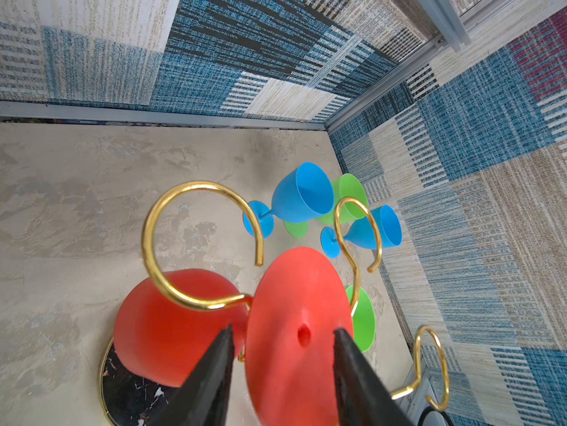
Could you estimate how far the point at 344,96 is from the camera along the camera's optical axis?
673 millimetres

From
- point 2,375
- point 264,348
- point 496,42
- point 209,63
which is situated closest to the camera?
point 264,348

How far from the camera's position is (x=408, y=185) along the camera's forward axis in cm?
68.6

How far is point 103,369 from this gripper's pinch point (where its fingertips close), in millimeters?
296

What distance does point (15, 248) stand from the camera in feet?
0.885

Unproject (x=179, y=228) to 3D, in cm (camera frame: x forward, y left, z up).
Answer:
(39.0, 17.0, -2.3)

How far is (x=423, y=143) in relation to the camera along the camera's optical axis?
2.090 ft

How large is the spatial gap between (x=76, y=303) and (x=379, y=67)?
2.416ft

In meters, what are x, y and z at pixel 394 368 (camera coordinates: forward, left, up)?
(0.644, -0.294, -0.385)

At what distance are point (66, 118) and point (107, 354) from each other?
31.1 centimetres

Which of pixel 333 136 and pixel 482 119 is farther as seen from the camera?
pixel 333 136

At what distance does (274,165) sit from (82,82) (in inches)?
14.12

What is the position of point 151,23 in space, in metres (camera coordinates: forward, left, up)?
(0.299, 0.169, 0.227)

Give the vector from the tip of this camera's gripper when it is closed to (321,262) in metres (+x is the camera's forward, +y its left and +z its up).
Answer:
(0.023, -0.020, 0.026)

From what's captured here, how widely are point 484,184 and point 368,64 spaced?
386 mm

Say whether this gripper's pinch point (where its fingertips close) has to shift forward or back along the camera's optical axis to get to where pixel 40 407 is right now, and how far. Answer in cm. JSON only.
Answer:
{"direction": "forward", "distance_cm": 15.7}

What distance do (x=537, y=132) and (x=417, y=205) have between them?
0.890 feet

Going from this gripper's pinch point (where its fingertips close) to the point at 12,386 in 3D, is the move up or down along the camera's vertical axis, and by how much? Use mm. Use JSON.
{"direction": "down", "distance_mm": 116}

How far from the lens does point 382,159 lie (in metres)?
0.723

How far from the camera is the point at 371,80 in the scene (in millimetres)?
641

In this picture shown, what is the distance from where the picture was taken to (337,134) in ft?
2.692

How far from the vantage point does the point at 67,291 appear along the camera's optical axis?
0.945 feet

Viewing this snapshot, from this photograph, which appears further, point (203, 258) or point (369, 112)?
point (369, 112)

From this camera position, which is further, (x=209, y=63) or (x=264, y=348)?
(x=209, y=63)

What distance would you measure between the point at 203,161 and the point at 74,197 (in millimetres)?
198

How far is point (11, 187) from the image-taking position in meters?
0.281

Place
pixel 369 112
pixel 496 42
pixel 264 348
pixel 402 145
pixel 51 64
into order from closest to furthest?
pixel 264 348, pixel 51 64, pixel 496 42, pixel 402 145, pixel 369 112
